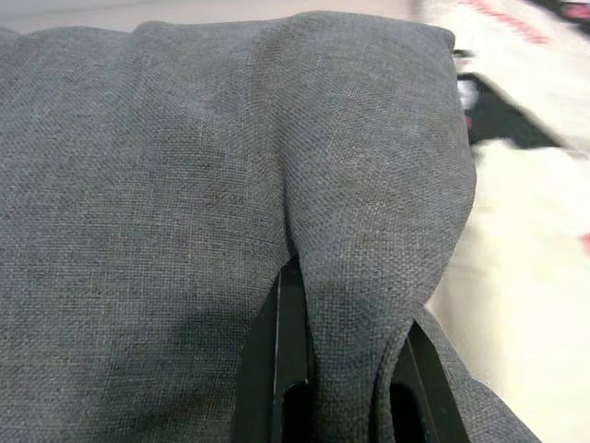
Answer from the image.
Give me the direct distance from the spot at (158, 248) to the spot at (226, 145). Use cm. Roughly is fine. 4cm
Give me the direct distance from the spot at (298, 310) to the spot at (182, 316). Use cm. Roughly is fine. 3cm
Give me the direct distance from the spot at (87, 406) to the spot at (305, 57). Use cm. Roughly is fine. 12cm
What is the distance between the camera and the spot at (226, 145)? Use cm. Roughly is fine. 11cm
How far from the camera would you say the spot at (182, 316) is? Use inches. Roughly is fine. 4in
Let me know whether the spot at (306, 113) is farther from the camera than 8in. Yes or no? no
